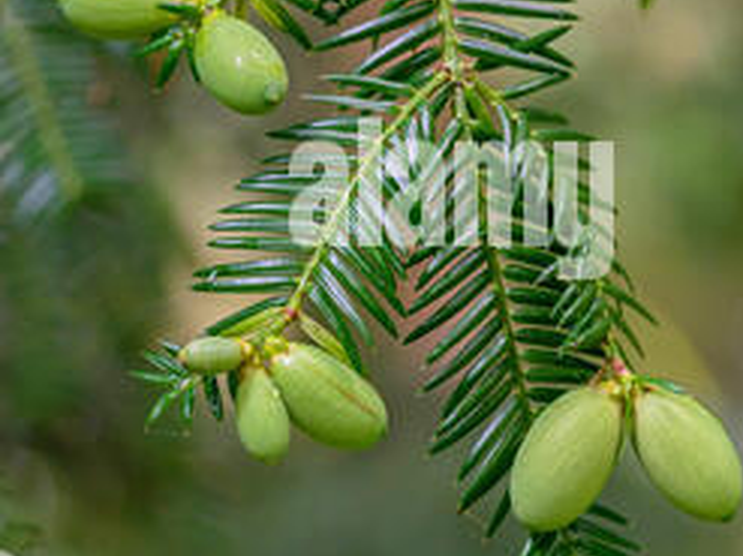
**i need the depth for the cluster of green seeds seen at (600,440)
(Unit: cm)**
30.7 cm from the camera.

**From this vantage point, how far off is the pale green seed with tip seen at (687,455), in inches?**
12.1 in, roughly.

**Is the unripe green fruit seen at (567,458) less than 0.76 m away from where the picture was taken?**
yes

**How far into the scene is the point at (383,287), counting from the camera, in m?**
The depth is 0.325 m.

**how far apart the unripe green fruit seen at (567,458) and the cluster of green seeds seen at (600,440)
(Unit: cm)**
It comes to 0.6 cm.

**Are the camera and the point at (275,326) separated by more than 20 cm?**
yes

